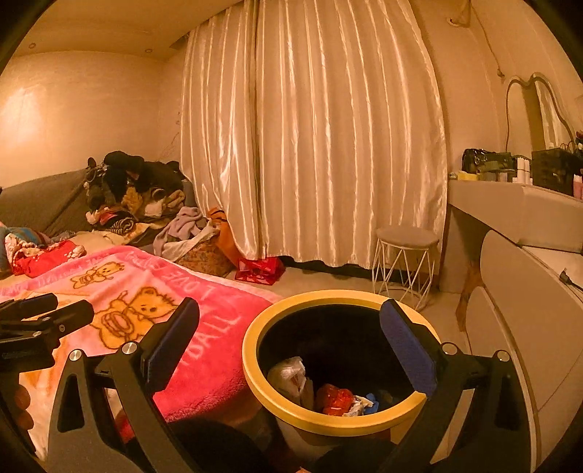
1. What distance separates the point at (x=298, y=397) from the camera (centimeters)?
28.8 cm.
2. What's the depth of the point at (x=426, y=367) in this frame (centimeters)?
6.4 cm.
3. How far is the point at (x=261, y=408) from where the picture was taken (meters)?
0.260 m.
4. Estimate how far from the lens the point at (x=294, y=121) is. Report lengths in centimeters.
135.1 cm.
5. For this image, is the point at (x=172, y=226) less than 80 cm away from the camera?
Nope.
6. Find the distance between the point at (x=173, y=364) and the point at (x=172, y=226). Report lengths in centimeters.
166.9 cm.
